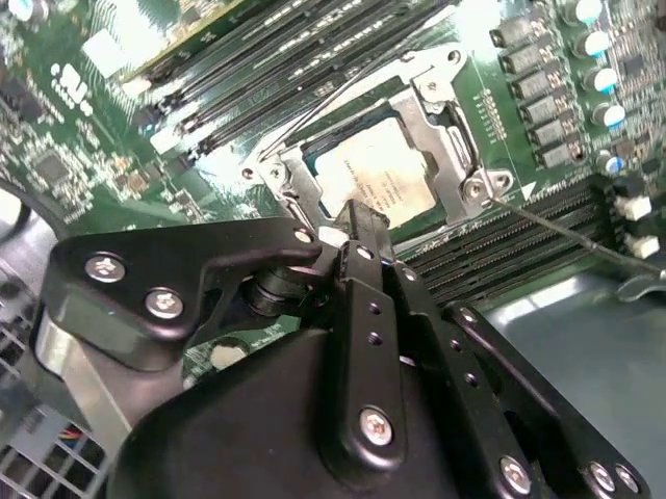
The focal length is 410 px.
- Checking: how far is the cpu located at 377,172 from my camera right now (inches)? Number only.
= 6.7
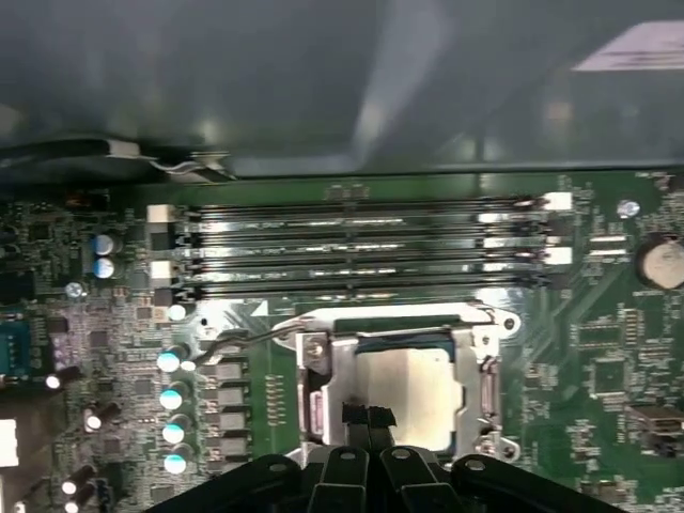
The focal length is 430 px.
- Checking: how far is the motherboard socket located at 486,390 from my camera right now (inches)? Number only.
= 6.9
